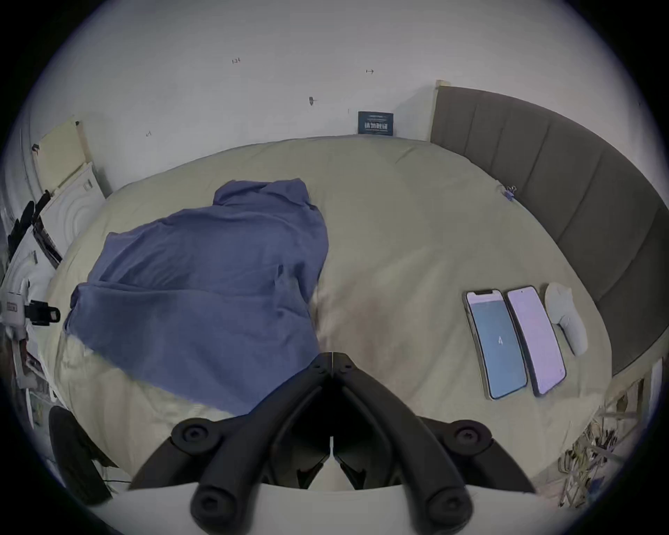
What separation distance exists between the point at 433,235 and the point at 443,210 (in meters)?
0.087

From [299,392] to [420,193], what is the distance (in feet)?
1.370

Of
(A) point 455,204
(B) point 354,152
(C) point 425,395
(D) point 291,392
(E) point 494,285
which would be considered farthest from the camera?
(B) point 354,152

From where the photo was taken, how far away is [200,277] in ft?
0.783

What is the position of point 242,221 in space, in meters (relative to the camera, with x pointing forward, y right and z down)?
(0.306, -0.155, -0.078)

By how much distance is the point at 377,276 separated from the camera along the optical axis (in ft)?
0.812

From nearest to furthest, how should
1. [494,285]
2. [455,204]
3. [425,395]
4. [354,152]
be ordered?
[425,395], [494,285], [455,204], [354,152]

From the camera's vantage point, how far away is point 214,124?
0.705m

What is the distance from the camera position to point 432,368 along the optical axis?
6.82 inches

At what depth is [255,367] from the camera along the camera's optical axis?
0.560 feet

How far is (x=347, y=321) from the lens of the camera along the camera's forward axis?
212 mm

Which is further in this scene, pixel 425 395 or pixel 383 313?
pixel 383 313

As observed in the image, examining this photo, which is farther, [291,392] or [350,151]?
[350,151]

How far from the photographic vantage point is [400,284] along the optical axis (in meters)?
0.240

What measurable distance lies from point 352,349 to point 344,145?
0.690m

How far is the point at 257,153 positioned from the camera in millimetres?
651

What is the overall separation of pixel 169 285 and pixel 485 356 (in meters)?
0.435

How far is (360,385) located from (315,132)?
103.7cm

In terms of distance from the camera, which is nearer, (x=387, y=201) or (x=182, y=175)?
(x=387, y=201)

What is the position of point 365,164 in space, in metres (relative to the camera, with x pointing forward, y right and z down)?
(0.487, 0.083, -0.279)

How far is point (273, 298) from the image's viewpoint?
8.50 inches

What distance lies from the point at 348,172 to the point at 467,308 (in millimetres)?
399

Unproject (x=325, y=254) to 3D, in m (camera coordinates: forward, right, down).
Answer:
(0.273, -0.012, -0.019)
